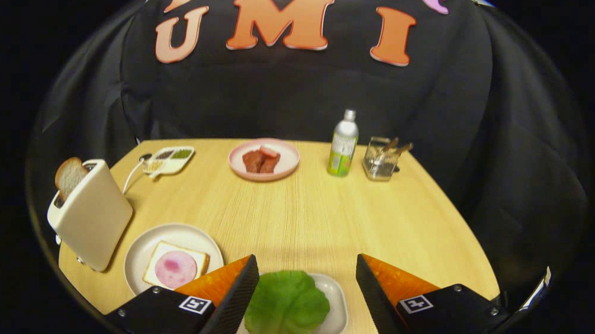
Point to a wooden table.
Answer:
(304, 219)
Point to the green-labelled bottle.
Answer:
(343, 151)
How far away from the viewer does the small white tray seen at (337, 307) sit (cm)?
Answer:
roughly 18.2 cm
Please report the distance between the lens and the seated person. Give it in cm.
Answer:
I can't tell, because I don't see any seated person.
